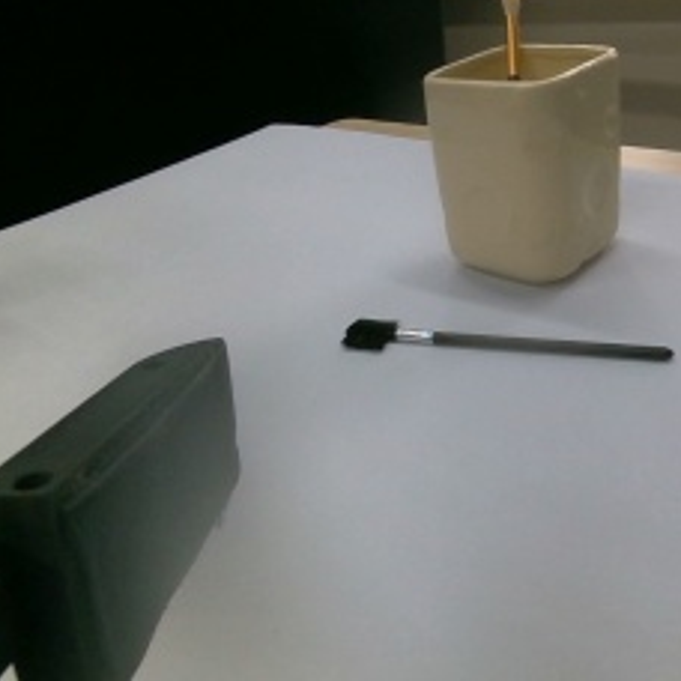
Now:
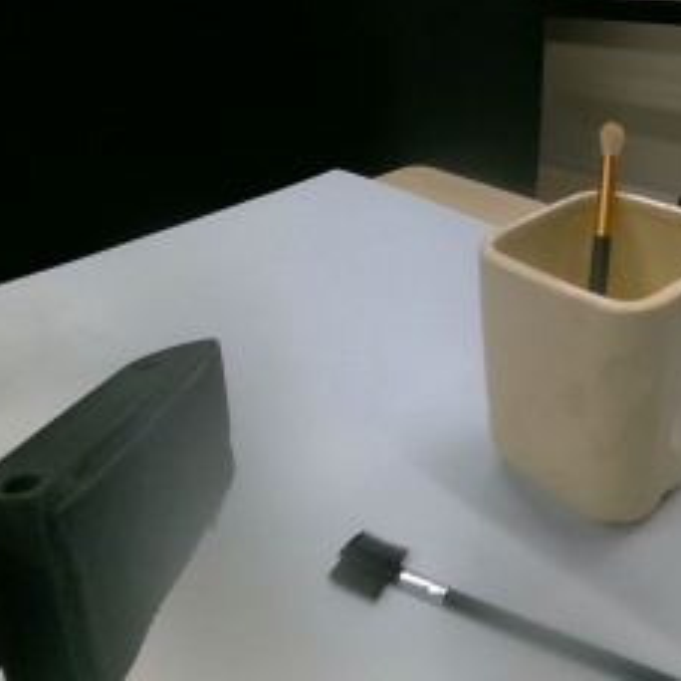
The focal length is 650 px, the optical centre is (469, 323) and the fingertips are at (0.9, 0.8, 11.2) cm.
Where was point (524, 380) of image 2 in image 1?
[469, 176]
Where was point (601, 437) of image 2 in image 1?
[531, 202]
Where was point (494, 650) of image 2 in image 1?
[477, 361]
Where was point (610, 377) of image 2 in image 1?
[531, 144]
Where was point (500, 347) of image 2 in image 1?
[448, 155]
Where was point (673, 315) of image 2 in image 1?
[569, 90]
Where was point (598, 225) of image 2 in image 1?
[510, 67]
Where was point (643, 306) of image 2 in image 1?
[548, 81]
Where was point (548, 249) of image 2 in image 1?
[476, 76]
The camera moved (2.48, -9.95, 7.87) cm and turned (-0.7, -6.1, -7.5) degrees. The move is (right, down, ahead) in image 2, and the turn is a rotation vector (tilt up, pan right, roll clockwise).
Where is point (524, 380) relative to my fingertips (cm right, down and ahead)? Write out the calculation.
Match in image 1: (469, 176)
Lens distortion: small
Corrected for the turn = (469, 176) rotated by (0.7, 6.1, 7.5) degrees = (558, 172)
Disparity in y = 172 - 380 = -208 px
Pixels from centre = 172 - 323 = -151 px
Depth = (focal length * move down - pixels from centre * move ahead) / disparity = (650 * (-9.95) - (-151) * 7.87) / (-208) = (-6467.5 - (-1188.37)) / (-208) = -5279.13 / (-208) = 25.4 cm
Right of the camera = (x - centre x) * depth / focal length = (524 - 469) * 25.4 / 650 = 2.1 cm
Down from the camera = (y - centre y) * depth / focal length = (380 - 323) * 25.4 / 650 = 2.2 cm
From the fingertips = (right, down, depth) - fingertips = (2.1, 2.2, 25.4) - (0.9, 0.8, 11.2) = (1.2, 1.4, 14.2) cm
Between the fingers? no
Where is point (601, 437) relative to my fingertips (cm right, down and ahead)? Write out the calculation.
Match in image 1: (531, 202)
Lens distortion: small
Corrected for the turn = (531, 202) rotated by (0.7, 6.1, 7.5) degrees = (618, 206)
Disparity in y = 206 - 437 = -231 px
Pixels from centre = 206 - 323 = -117 px
Depth = (focal length * move down - pixels from centre * move ahead) / disparity = (650 * (-9.95) - (-117) * 7.87) / (-231) = (-6467.5 - (-920.79)) / (-231) = -5546.71 / (-231) = 24.0 cm
Right of the camera = (x - centre x) * depth / focal length = (601 - 469) * 24.0 / 650 = 4.9 cm
Down from the camera = (y - centre y) * depth / focal length = (437 - 323) * 24.0 / 650 = 4.2 cm
From the fingertips = (right, down, depth) - fingertips = (4.9, 4.2, 24.0) - (0.9, 0.8, 11.2) = (4.0, 3.4, 12.8) cm
Between the fingers? no
